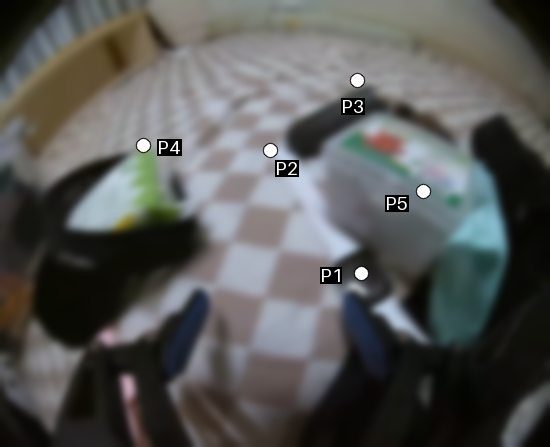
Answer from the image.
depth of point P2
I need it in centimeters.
21.0 centimeters.
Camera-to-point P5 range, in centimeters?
8.4 centimeters.
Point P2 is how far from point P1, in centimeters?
15.2 centimeters.
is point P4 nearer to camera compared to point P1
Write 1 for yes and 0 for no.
0
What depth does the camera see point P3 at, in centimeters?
27.7 centimeters.
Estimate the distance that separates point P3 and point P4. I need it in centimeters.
37.6 centimeters.
